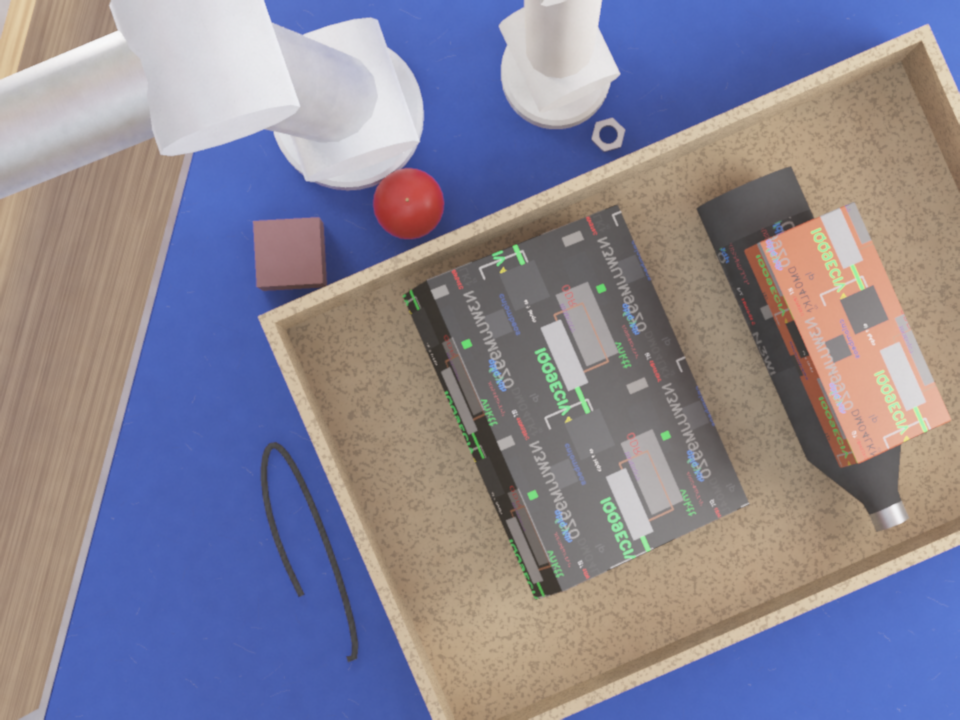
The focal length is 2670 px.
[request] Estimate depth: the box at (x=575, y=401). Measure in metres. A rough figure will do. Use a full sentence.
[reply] The box at (x=575, y=401) appears at a camera distance of 2.2m.
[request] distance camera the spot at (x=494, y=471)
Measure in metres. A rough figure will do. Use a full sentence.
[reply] The estimated depth of the spot at (x=494, y=471) from the camera is 2.2m.
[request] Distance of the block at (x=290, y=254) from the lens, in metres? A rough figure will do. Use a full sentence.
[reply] The camera is separated from the block at (x=290, y=254) by 2.3m.
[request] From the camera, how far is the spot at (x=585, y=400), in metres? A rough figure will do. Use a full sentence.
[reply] The distance between the lens and the spot at (x=585, y=400) is 2.2m.
